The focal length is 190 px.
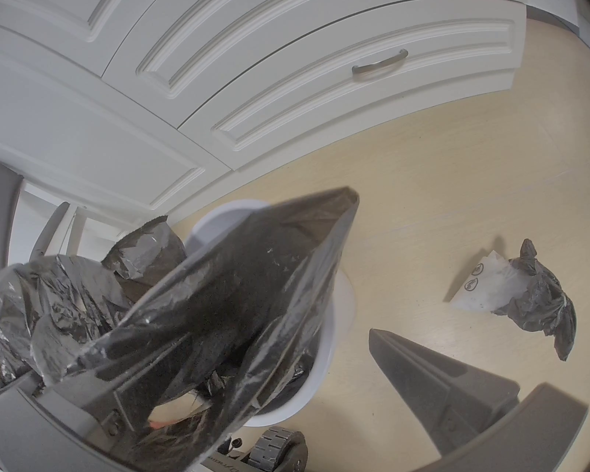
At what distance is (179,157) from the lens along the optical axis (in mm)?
390

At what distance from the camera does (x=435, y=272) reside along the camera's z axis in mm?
291

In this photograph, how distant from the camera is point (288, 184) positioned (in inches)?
19.02

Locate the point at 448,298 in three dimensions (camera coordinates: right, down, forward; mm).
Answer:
(262, 103, 268)

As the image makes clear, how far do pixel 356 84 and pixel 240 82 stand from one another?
213 millimetres

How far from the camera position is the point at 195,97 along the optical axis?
10.61 inches

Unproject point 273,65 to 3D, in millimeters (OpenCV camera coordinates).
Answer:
(-28, -279, 249)

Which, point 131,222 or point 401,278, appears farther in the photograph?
point 131,222

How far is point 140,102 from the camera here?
9.29 inches

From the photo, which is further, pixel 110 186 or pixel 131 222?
pixel 131 222

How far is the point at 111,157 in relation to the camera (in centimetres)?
31.6

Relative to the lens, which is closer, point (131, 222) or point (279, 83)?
point (279, 83)

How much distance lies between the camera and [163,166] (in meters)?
0.401

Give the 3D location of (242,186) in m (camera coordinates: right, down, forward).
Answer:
(-0.157, -0.150, 0.557)

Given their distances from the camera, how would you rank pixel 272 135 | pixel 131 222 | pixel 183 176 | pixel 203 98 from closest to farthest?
pixel 203 98, pixel 272 135, pixel 183 176, pixel 131 222

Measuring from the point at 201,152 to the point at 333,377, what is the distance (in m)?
0.555

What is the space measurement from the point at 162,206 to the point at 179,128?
339 mm

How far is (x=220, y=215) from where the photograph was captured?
20.7 centimetres

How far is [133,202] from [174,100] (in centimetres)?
41.5

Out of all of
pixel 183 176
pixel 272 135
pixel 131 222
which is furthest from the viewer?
pixel 131 222

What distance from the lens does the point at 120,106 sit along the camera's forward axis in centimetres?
22.5

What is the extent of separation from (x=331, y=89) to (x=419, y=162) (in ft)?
0.741

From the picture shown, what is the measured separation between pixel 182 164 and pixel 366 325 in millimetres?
542
